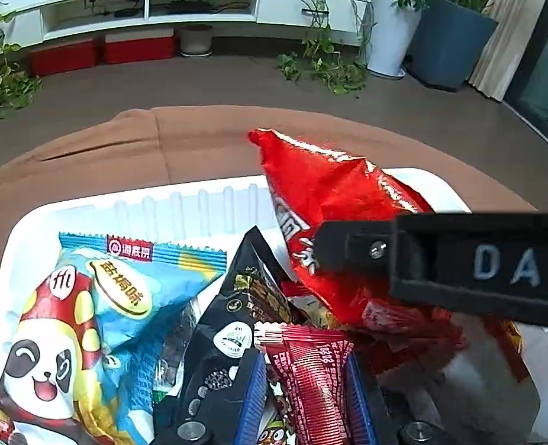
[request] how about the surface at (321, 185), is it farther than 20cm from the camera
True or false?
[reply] False.
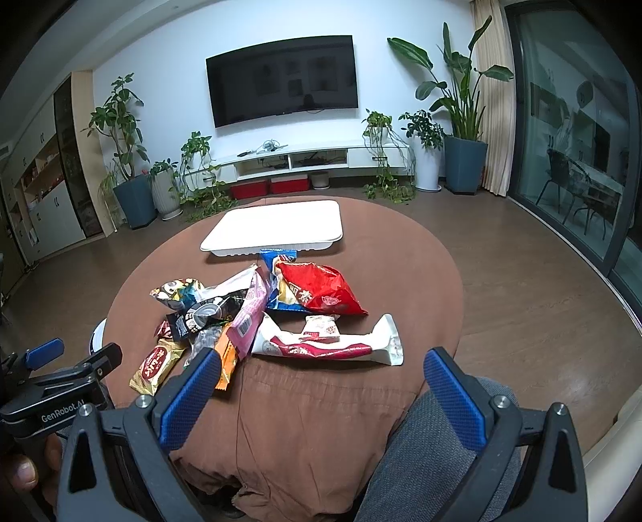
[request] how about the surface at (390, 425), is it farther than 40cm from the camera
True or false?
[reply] False.
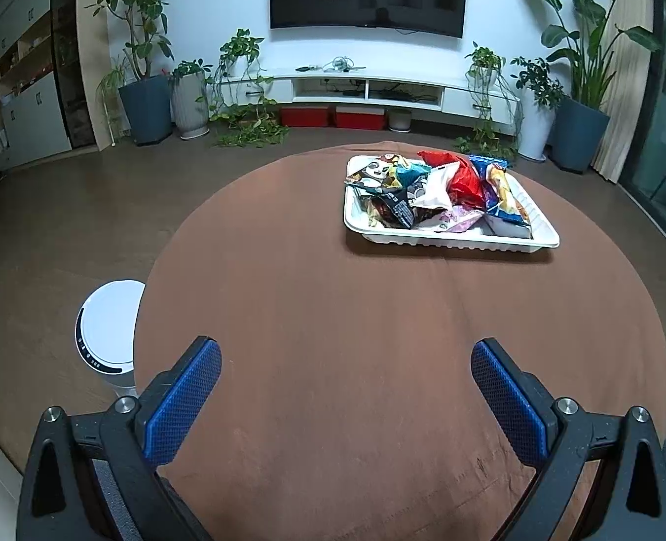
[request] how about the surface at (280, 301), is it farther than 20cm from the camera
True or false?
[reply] True.
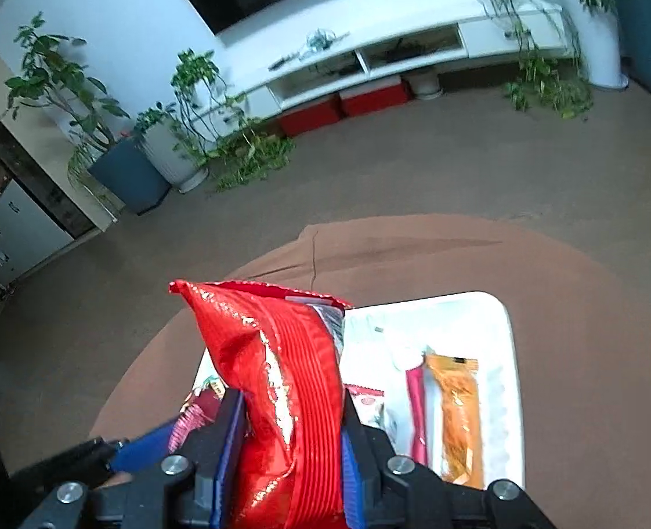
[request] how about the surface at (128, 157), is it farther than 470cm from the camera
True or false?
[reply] False.
